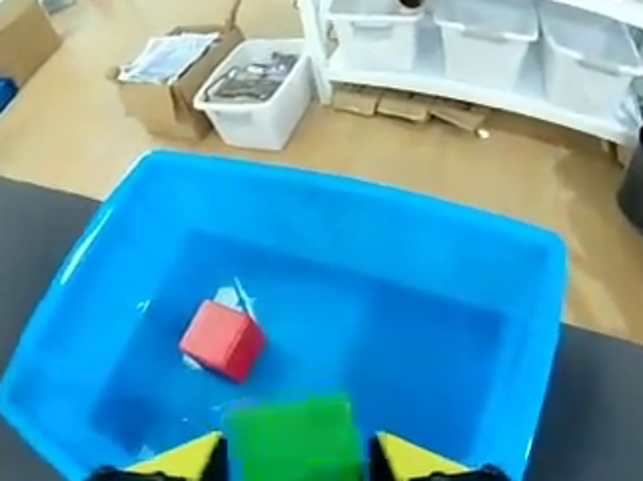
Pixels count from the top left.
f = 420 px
Planning a pinch grasp: is the red cube seen at (x=218, y=338) narrower than the 10 cm finger gap? yes
Estimate the camera's range to the red cube seen at (x=218, y=338). Tell me briefly. Around 19.9 cm.
Any idea how far the blue box seen at (x=534, y=342) is from the green cube seen at (x=294, y=452)? Answer in a sentence. That's roughly 9.1 cm.
which is deeper the blue box seen at (x=534, y=342) or the green cube seen at (x=294, y=452)
Answer in a sentence. That's the blue box.
